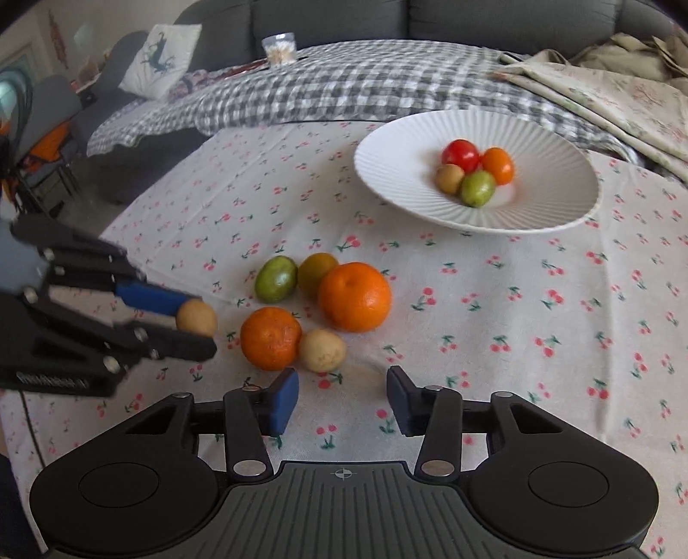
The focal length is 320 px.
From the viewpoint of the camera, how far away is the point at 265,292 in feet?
0.68

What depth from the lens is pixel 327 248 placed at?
0.807ft

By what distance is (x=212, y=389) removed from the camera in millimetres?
184

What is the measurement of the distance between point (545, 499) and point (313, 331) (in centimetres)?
14.3

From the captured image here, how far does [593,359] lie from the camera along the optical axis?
145 millimetres

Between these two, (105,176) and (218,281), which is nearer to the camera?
(218,281)

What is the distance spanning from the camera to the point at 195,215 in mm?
328

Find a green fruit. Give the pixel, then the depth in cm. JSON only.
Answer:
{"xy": [275, 278], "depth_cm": 20.6}

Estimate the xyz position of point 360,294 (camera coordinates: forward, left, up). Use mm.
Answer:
(173, -8, 1)

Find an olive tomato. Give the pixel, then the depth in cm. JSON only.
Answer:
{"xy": [316, 271], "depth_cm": 20.4}

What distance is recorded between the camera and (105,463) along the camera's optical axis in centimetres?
4.7

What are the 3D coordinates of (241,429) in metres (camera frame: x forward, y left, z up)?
(0.071, 0.025, -0.032)

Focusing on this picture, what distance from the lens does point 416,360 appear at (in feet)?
0.57

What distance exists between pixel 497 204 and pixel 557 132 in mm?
167

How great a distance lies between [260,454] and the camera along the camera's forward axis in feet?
0.20

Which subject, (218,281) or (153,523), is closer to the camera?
(153,523)

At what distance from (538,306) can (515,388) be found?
6.0cm

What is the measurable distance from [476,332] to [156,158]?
0.86 m

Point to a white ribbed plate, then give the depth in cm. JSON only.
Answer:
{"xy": [559, 181], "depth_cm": 21.6}

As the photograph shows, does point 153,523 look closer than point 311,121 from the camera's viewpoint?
Yes
